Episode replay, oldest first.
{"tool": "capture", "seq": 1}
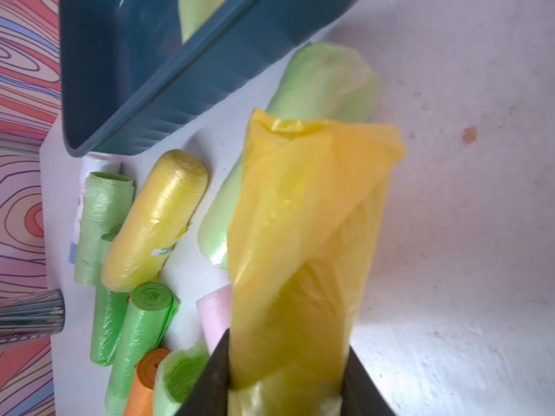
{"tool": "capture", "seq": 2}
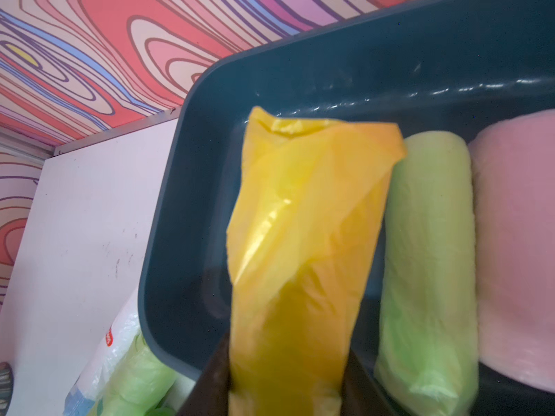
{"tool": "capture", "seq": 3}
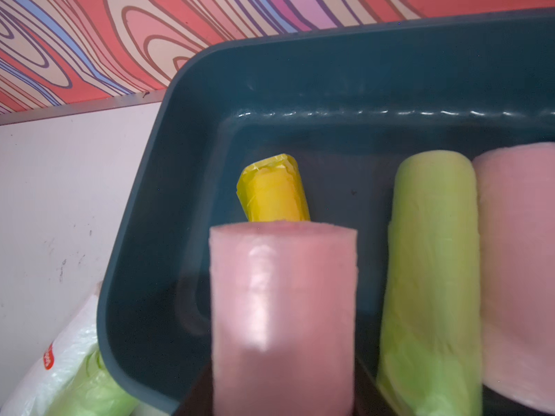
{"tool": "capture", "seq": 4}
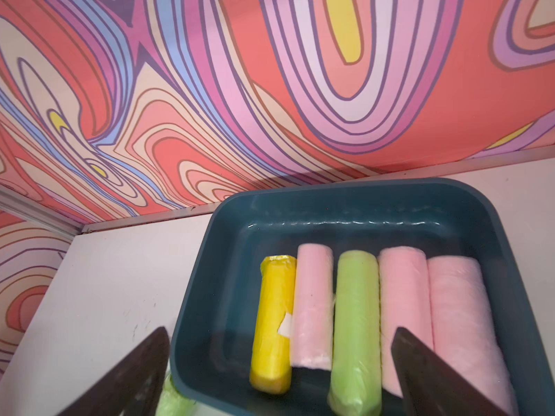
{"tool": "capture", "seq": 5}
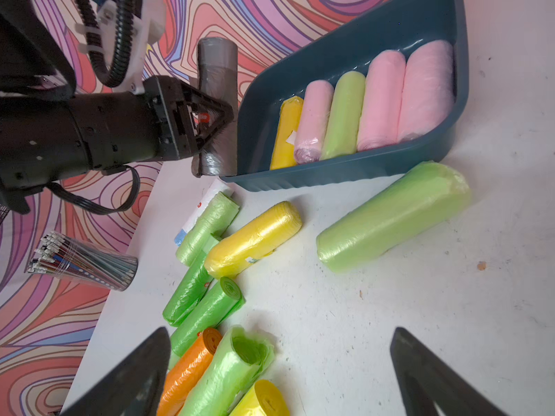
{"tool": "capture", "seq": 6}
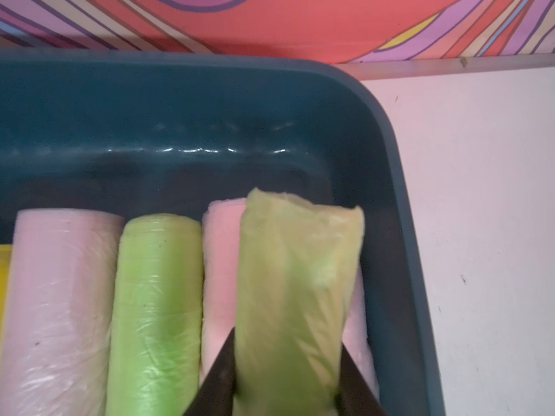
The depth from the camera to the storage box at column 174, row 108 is 14.8 centimetres.
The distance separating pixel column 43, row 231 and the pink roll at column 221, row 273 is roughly 9.4 centimetres.
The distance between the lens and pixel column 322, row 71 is 13.7 centimetres.
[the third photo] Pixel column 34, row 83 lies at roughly 35.5 centimetres from the camera.
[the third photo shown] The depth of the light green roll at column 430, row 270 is 13.9 centimetres.
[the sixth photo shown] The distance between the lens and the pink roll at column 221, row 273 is 13.3 centimetres.
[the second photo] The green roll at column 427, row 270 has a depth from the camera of 13.9 centimetres.
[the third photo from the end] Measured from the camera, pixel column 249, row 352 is 31.9 centimetres away.
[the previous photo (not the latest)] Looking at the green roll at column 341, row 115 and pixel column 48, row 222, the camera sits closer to the green roll at column 341, row 115.
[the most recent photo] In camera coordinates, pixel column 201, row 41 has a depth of 21.0 centimetres.
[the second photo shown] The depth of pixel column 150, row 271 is 20.7 centimetres.
